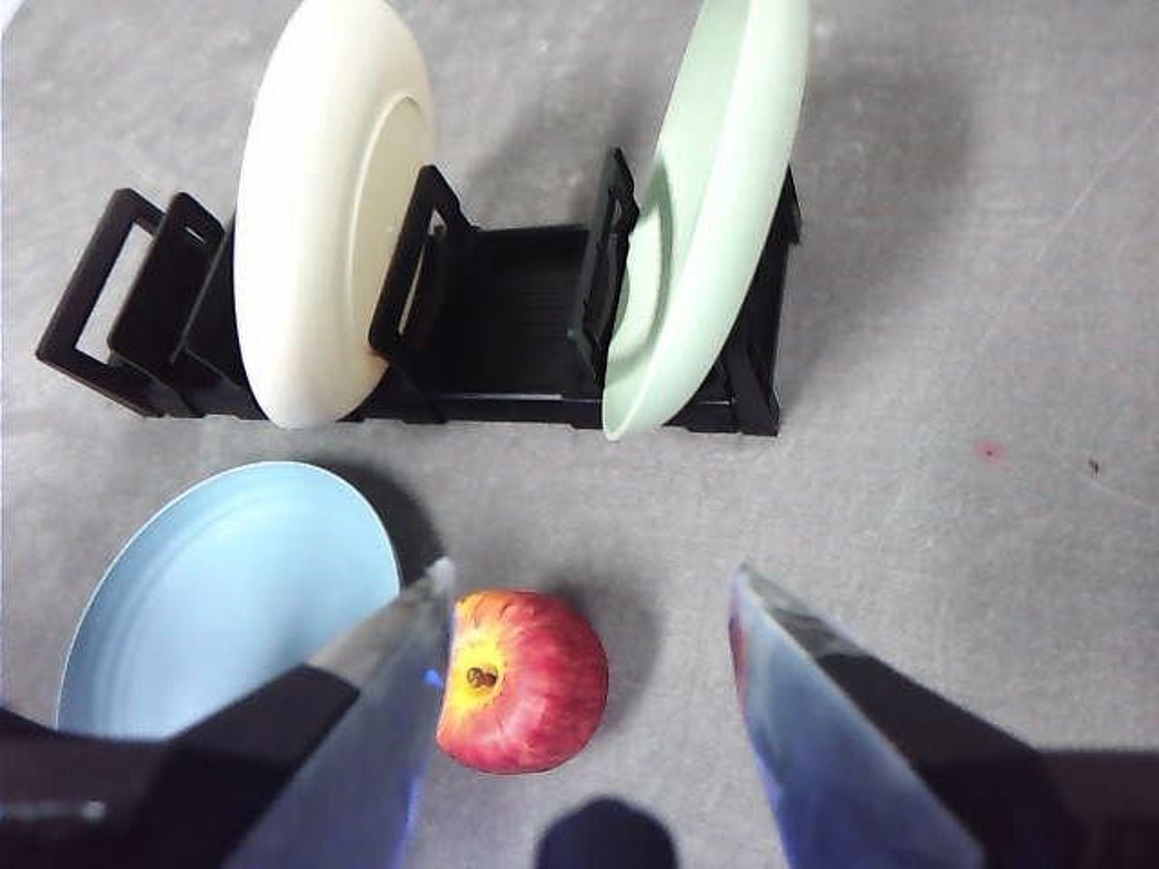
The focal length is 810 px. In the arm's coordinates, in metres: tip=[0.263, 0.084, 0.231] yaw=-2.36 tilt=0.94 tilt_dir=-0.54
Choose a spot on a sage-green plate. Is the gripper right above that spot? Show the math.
Sage-green plate: at (707, 201)
Going straight down, the gripper lands at: (766, 773)
Error right in the image ≈ 0.017 m (measured in the arm's xy plane; from this camera angle, the point appears left of the landing spot)
Error up in the image ≈ 0.129 m
Image right, in the arm's axes = (cos(yaw), sin(yaw)) = (cos(-2.36), sin(-2.36)) = (-0.710, -0.704)
Image up, in the arm's axes = (-sin(yaw), cos(yaw)) = (0.704, -0.710)
Move = error right × image right + error up × image up = 0.017 × (-0.710, -0.704) + 0.129 × (0.704, -0.710) = (0.079, -0.104) m
Goal = tip + move = (0.263, 0.084) + (0.079, -0.104) = (0.342, -0.020) m
Distance to move = √(0.079² + (-0.104)²) = 0.131 m
Lined up (within 0.02 m)? 0.131 ≥ 0.02, so no
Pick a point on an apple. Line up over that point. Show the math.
Apple: at (527, 679)
Going straight down, the gripper lands at: (766, 773)
Error right in the image ≈ -0.076 m
Error up in the image ≈ 0.027 m
Image right, in the arm's axes = (cos(yaw), sin(yaw)) = (cos(-2.36), sin(-2.36)) = (-0.710, -0.704)
Image up, in the arm's axes = (-sin(yaw), cos(yaw)) = (0.704, -0.710)
Move = error right × image right + error up × image up = -0.076 × (-0.710, -0.704) + 0.027 × (0.704, -0.710) = (0.073, 0.034) m
Goal = tip + move = (0.263, 0.084) + (0.073, 0.034) = (0.336, 0.118) m
Distance to move = √(0.073² + 0.034²) = 0.081 m
Lined up to begin with (within 0.02 m)? 0.081 ≥ 0.02, so no
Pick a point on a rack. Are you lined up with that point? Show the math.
Rack: at (509, 326)
Going straight down, the gripper lands at: (766, 773)
Error right in the image ≈ -0.115 m
Error up in the image ≈ 0.228 m
Image right, in the arm's axes = (cos(yaw), sin(yaw)) = (cos(-2.36), sin(-2.36)) = (-0.710, -0.704)
Image up, in the arm's axes = (-sin(yaw), cos(yaw)) = (0.704, -0.710)
Move = error right × image right + error up × image up = -0.115 × (-0.710, -0.704) + 0.228 × (0.704, -0.710) = (0.242, -0.081) m
Goal = tip + move = (0.263, 0.084) + (0.242, -0.081) = (0.505, 0.003) m
Distance to move = √(0.242² + (-0.081)²) = 0.255 m
Lined up (within 0.02 m)? 0.255 ≥ 0.02, so no
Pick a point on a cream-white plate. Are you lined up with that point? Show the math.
Cream-white plate: at (328, 218)
Going straight down, the gripper lands at: (766, 773)
Error right in the image ≈ -0.122 m
Error up in the image ≈ 0.173 m
Image right, in the arm's axes = (cos(yaw), sin(yaw)) = (cos(-2.36), sin(-2.36)) = (-0.710, -0.704)
Image up, in the arm's axes = (-sin(yaw), cos(yaw)) = (0.704, -0.710)
Move = error right × image right + error up × image up = -0.122 × (-0.710, -0.704) + 0.173 × (0.704, -0.710) = (0.208, -0.037) m
Goal = tip + move = (0.263, 0.084) + (0.208, -0.037) = (0.471, 0.047) m
Distance to move = √(0.208² + (-0.037)²) = 0.211 m
Lined up (within 0.02 m)? 0.211 ≥ 0.02, so no
